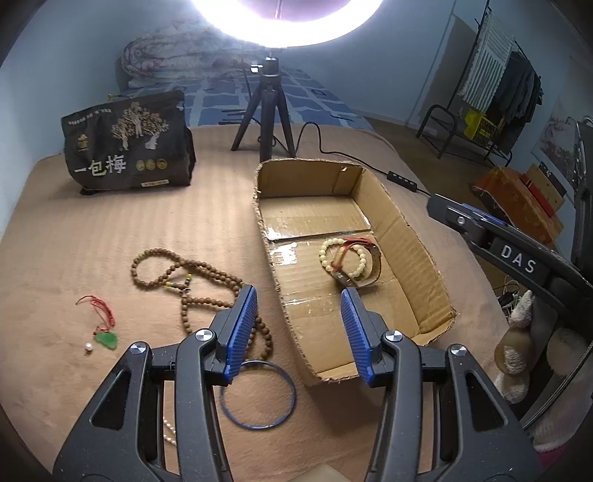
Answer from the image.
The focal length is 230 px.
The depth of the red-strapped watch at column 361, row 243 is 27.2 cm.
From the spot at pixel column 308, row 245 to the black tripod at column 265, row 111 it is 20.4 cm.
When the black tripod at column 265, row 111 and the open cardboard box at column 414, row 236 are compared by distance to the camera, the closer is the open cardboard box.
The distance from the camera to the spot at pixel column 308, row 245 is 28.6 cm.
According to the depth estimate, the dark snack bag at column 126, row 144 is 24.8 cm from the camera.
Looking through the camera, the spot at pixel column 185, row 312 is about 20.3 cm away.
